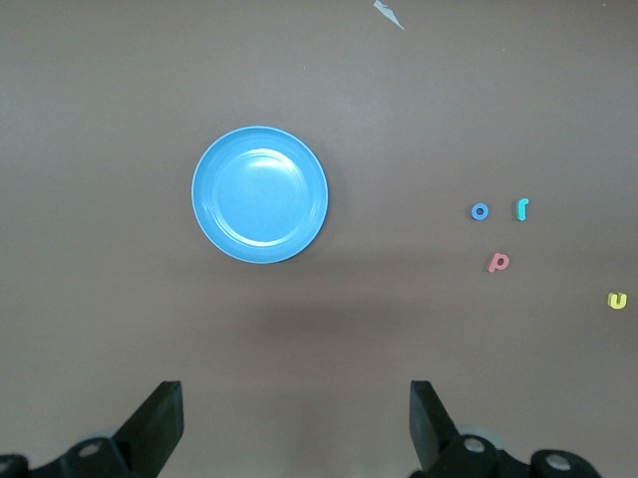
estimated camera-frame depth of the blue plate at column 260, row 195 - 22.7 inches
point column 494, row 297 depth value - 23.7 inches
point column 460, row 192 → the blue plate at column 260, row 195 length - 11.7 inches
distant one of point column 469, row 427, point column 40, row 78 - point column 469, row 427
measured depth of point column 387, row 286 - 23.7 inches
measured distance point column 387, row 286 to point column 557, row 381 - 12.8 inches
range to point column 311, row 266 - 23.5 inches
